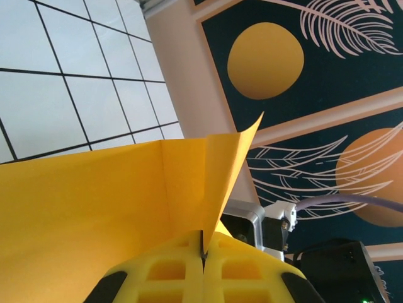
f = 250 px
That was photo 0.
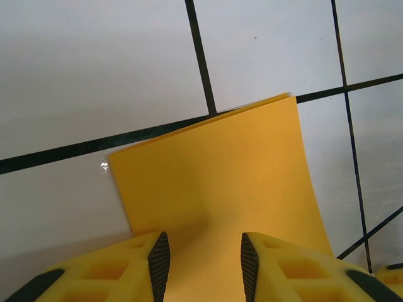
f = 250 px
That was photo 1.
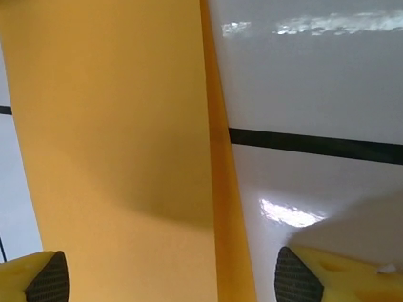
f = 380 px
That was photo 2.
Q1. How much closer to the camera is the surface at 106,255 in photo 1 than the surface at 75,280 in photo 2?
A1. 9.1 cm

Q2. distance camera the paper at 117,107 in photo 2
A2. 11.3 cm

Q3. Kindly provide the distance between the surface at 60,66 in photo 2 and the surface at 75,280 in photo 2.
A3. 9.4 cm

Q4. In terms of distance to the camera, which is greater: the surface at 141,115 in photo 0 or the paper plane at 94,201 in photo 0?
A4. the surface at 141,115 in photo 0

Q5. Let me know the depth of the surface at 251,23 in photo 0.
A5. 60.0 cm

